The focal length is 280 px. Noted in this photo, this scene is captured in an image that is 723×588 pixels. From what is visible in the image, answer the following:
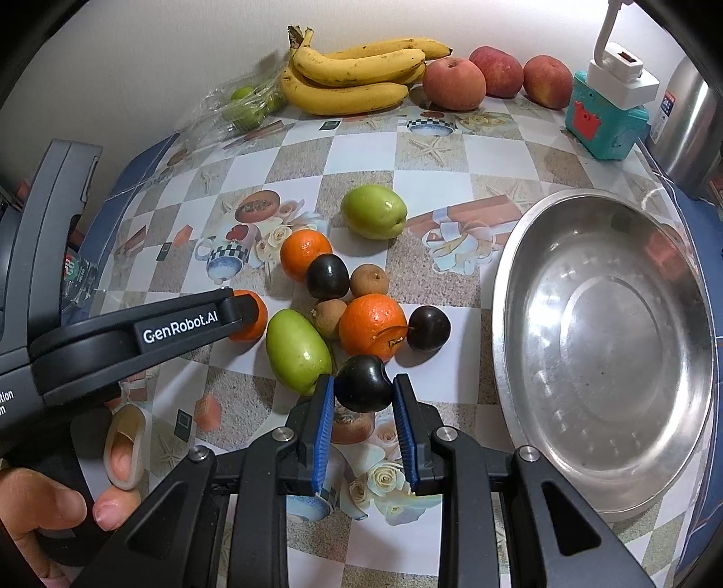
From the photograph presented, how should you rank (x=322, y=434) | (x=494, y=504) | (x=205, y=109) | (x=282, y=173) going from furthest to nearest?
(x=205, y=109), (x=282, y=173), (x=494, y=504), (x=322, y=434)

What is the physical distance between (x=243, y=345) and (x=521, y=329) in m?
0.20

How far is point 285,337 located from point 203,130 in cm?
39.4

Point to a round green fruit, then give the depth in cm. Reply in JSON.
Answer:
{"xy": [374, 211], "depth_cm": 17.6}

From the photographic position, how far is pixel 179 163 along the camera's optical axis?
345 mm

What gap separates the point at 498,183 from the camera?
0.20 metres

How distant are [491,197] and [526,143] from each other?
0.337 feet

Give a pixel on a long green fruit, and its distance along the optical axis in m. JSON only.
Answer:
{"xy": [297, 351], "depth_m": 0.155}

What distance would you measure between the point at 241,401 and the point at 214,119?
384 millimetres

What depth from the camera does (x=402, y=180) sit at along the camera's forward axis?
0.22m

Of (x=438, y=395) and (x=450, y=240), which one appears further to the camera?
(x=450, y=240)

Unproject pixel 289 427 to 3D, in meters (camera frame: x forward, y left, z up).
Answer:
(0.088, 0.024, -0.040)

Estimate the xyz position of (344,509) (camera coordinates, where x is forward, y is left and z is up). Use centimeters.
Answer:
(14.6, 1.0, -12.7)

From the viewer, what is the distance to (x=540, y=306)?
162mm

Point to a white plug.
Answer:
(622, 82)

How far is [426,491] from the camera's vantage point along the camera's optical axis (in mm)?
67

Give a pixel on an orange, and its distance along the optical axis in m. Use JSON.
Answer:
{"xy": [372, 324], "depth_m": 0.148}

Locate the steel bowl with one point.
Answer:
(606, 344)

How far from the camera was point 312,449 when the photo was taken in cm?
7.5

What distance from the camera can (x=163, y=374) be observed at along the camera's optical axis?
0.21m

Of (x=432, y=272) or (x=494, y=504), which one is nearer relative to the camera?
(x=494, y=504)

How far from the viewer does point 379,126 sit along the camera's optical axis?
25.3 centimetres

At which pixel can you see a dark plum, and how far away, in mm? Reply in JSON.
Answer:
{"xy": [363, 382], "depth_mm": 114}
